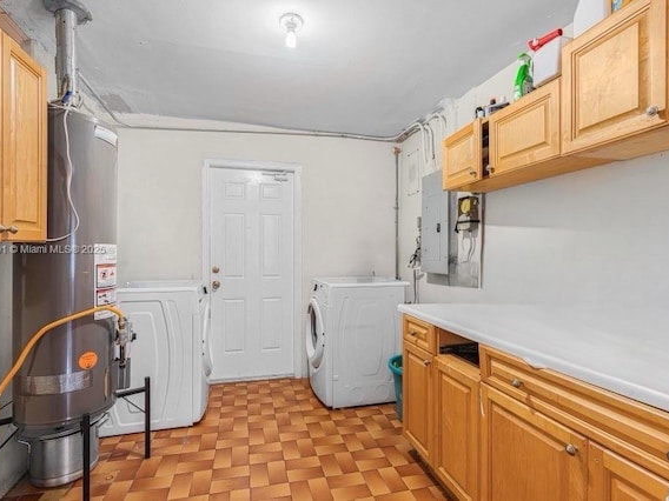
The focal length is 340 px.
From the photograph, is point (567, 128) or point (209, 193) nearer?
point (567, 128)

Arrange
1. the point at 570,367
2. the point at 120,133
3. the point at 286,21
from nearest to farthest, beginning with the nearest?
the point at 570,367 < the point at 286,21 < the point at 120,133

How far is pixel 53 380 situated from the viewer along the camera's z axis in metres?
1.50

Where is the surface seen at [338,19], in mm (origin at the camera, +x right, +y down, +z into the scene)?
(19, -1166, 1730)

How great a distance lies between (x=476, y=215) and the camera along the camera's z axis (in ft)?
7.46

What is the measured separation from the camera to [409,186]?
10.9 ft

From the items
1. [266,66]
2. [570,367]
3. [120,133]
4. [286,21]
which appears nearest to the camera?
[570,367]

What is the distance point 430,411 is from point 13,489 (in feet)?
7.16

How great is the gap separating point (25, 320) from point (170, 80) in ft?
5.65

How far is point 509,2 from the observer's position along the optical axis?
1.57 metres

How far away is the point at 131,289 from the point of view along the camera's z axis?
2199 millimetres

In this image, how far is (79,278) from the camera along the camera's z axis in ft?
5.10

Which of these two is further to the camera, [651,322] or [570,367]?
[651,322]

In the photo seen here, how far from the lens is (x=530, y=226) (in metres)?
1.88

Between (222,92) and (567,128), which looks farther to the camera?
(222,92)

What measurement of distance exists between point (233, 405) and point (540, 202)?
256 cm

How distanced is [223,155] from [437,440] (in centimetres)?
276

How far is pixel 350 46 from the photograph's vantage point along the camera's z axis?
1950 mm

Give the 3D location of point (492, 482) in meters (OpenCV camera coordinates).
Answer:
(0.60, 0.89, 1.32)

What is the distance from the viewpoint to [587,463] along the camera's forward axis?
964 mm

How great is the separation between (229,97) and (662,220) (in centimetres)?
261

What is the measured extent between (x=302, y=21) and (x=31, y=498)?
2.75 metres

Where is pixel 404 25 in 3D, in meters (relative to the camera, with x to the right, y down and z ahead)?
(0.36, -1.15, 1.76)
